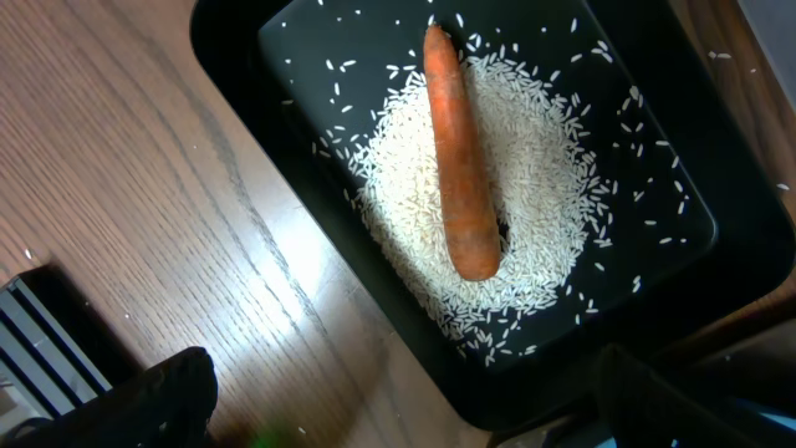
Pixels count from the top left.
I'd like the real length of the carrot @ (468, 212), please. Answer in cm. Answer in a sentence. The longest side of the carrot @ (468, 212) is approximately 12.7 centimeters.
